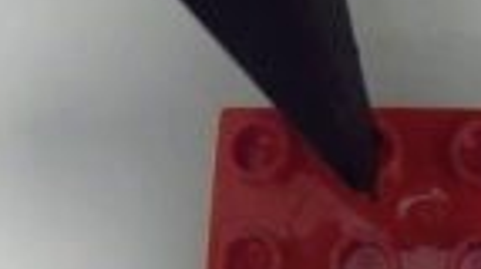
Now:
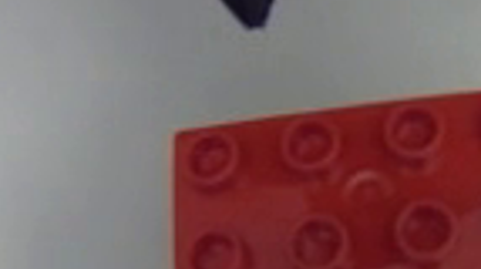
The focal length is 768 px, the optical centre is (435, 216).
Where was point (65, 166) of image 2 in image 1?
[64, 126]
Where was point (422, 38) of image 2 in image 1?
[450, 34]
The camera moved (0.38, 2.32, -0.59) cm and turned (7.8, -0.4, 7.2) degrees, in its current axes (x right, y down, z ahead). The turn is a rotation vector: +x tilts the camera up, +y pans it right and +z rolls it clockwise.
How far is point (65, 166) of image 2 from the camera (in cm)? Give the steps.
Match in image 1: (64, 126)
Lens distortion: too large to triangulate
Depth ≈ 16.1 cm
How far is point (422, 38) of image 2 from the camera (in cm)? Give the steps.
Match in image 1: (450, 34)
Lens distortion: small
Without the rotation = (450, 34) rotated by (-7.8, 0.4, -7.2) degrees = (439, 141)
Parallax in y = 141 − 38 = 103 px
Pixels from centre = 141 − 216 = -75 px
Depth = (focal length × move down − pixels from centre × move ahead) ÷ parallax = (768 × 2.32 − (-75) × (-0.59)) ÷ 103 = (1781.76 − 44.25) ÷ 103 = 1737.51 ÷ 103 = 16.9 cm
